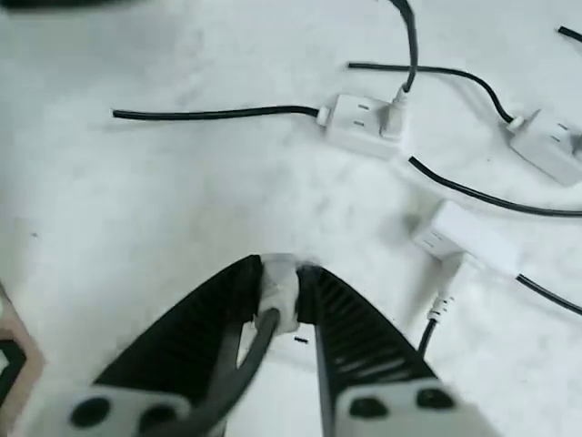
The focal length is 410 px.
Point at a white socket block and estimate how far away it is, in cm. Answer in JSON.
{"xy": [357, 119], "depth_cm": 25.3}
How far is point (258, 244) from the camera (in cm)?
23.2
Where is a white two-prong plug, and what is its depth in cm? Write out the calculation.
Position in the image: (276, 293)
Edges: (261, 293), (298, 295)
Span in pixels = sqrt((298 - 261)^2 + (295 - 293)^2) = 37 px
Real span ≈ 1.1 cm
Distance = focal length * real span / span in pixels = 410 * 1.1 / 37 = 12.2 cm
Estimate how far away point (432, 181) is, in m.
0.257
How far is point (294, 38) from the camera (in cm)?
29.2
